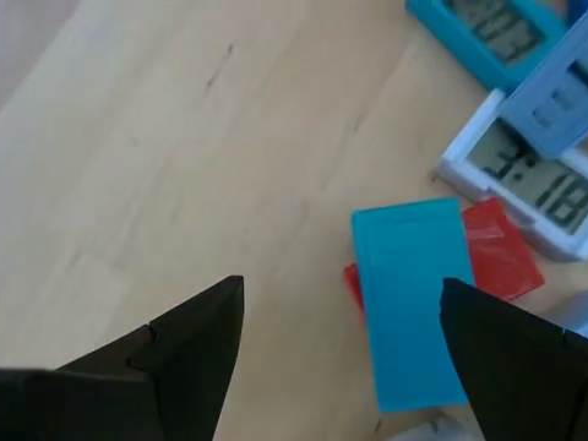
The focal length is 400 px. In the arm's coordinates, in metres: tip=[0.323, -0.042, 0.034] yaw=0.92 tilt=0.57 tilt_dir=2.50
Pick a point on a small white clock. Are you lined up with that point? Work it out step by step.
Small white clock: pixel (533, 184)
Spot straight below the gripper: (330, 299)
Error right in the picture ≈ 0.073 m
Error up in the picture ≈ 0.041 m
Picture right, in the arm's axes = (cos(yaw), sin(yaw)) = (cos(0.92), sin(0.92)) = (0.606, 0.796)
Picture up, in the arm's axes = (-sin(yaw), cos(yaw)) = (-0.796, 0.606)
Move = error right · picture right + error up · picture up = 0.073 · (0.606, 0.796) + 0.041 · (-0.796, 0.606) = (0.012, 0.083) m
Goal = tip + move = (0.323, -0.042) + (0.012, 0.083) = (0.335, 0.041) m
Length of the move = √(0.012² + 0.083²) = 0.084 m
Lined up (within 0.02 m)? 0.084 ≥ 0.02, so no
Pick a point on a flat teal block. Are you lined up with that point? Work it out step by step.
Flat teal block: pixel (410, 300)
Spot straight below the gripper: (330, 299)
Error right in the picture ≈ 0.023 m
Error up in the picture ≈ -0.002 m
Picture right, in the arm's axes = (cos(yaw), sin(yaw)) = (cos(0.92), sin(0.92)) = (0.606, 0.796)
Picture up, in the arm's axes = (-sin(yaw), cos(yaw)) = (-0.796, 0.606)
Move = error right · picture right + error up · picture up = 0.023 · (0.606, 0.796) + (-0.002) · (-0.796, 0.606) = (0.016, 0.017) m
Goal = tip + move = (0.323, -0.042) + (0.016, 0.017) = (0.339, -0.025) m
Length of the move = √(0.016² + 0.017²) = 0.023 m
Lined up (within 0.02 m)? 0.023 ≥ 0.02, so no
